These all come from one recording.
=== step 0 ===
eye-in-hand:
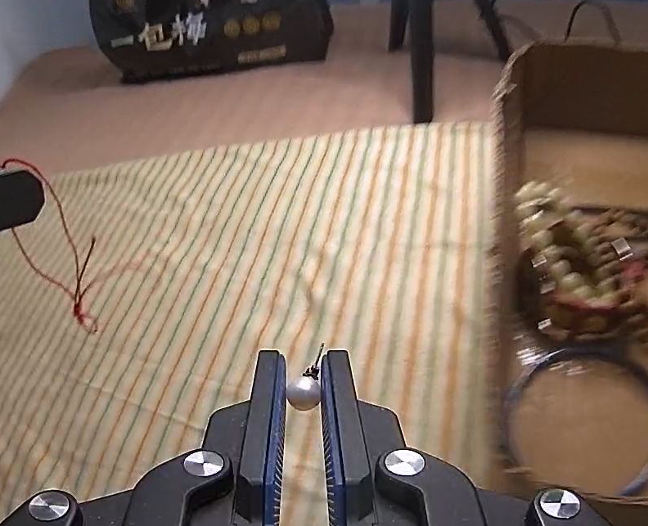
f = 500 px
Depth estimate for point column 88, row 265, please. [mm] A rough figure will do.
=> 303 mm.
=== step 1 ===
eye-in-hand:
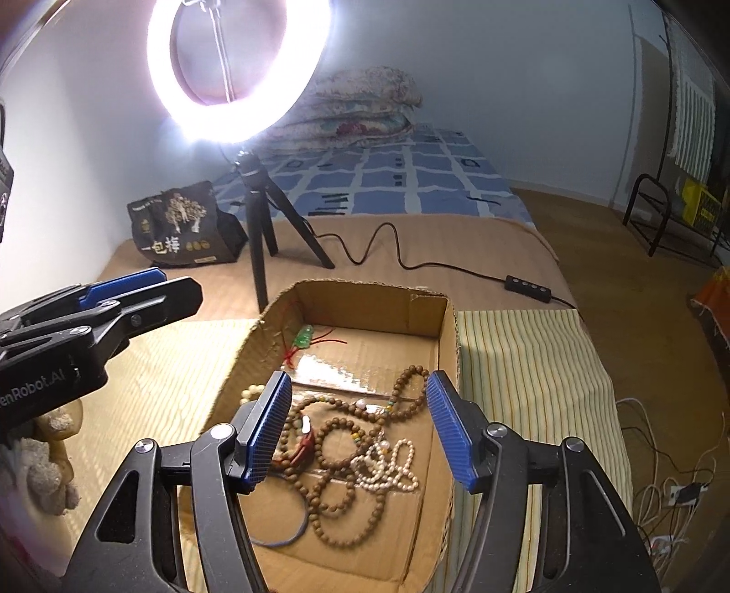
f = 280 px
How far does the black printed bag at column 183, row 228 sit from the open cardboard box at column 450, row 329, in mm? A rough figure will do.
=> 443 mm.
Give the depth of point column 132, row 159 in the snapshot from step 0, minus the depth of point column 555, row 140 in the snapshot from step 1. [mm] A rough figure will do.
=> -716 mm.
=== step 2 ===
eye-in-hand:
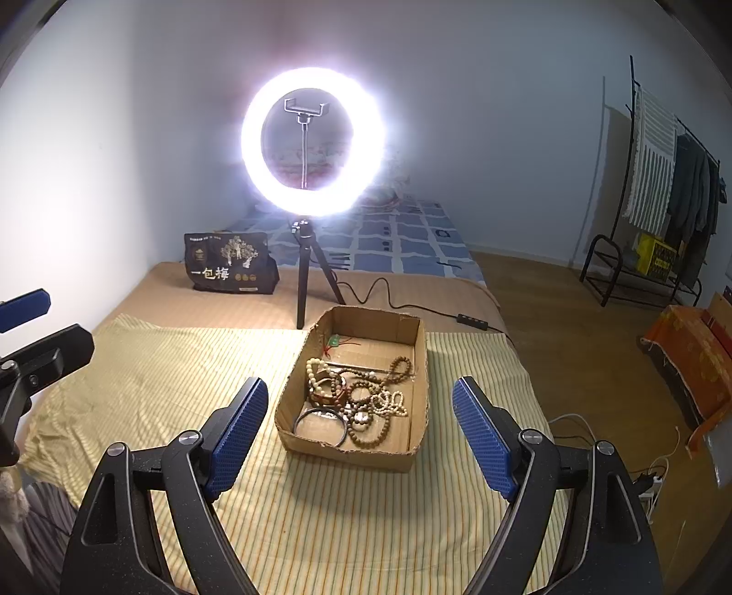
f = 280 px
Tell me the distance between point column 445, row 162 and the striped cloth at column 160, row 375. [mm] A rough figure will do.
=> 1719 mm.
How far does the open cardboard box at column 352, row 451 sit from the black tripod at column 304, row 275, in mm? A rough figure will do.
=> 351 mm.
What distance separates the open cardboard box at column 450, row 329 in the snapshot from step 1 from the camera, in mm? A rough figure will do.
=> 234 mm.
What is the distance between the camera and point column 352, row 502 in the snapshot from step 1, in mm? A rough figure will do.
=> 177 mm.
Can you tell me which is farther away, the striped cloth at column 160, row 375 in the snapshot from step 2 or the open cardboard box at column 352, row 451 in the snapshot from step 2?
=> The striped cloth.
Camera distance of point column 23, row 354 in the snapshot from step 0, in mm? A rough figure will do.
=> 261 mm.
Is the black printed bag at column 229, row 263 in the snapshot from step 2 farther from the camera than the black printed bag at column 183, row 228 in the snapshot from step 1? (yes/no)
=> Yes.
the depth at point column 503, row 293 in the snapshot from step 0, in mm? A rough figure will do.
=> 174 mm.
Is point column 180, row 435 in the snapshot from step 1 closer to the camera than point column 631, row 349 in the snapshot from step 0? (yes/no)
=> No.
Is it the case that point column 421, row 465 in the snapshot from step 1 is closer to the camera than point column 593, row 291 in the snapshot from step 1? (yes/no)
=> Yes.
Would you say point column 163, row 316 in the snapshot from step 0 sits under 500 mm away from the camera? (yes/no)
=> Yes.
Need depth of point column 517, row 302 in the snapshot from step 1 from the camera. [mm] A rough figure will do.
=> 322 mm.
